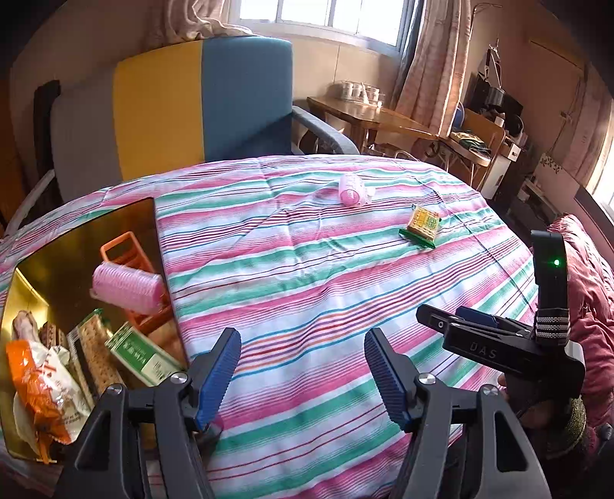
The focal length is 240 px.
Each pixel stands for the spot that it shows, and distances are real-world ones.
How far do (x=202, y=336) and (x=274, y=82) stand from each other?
3.115 ft

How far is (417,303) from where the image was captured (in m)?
0.248

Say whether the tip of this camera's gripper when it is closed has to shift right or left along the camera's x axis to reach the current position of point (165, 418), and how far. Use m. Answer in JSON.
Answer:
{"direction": "left", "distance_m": 0.042}

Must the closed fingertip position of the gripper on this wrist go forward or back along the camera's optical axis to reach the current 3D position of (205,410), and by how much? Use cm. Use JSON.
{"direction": "back", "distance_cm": 6.3}

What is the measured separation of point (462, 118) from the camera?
4.163 feet

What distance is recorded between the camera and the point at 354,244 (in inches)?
12.08

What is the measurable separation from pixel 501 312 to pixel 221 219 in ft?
1.403

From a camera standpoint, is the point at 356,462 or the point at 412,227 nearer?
the point at 356,462

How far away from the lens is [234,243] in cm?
28.0

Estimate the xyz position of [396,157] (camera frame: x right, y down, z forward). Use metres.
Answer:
(0.417, -0.485, 0.895)

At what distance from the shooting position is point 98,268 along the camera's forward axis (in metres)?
0.141

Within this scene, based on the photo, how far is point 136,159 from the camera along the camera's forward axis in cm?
69.4

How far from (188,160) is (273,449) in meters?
0.970

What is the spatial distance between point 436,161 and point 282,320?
67.40 inches

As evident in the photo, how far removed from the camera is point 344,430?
0.153 meters

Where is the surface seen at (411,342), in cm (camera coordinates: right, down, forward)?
(11.1, 7.5, 21.2)

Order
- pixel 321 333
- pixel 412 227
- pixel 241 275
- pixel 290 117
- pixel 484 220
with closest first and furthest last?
pixel 321 333, pixel 241 275, pixel 412 227, pixel 484 220, pixel 290 117

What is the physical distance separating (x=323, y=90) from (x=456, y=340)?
1393 millimetres

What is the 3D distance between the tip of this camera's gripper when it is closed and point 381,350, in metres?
0.051

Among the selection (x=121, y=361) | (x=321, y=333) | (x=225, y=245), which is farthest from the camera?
(x=225, y=245)

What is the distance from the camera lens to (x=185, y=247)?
0.876 feet

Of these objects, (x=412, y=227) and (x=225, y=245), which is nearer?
(x=225, y=245)

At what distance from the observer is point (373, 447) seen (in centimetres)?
14.3

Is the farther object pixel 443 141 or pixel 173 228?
pixel 443 141

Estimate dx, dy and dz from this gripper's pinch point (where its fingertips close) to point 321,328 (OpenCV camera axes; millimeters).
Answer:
(19, 21, 85)

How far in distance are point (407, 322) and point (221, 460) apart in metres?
0.218

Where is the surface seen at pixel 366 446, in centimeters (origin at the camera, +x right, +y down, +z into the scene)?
(5.2, 14.2, 14.4)
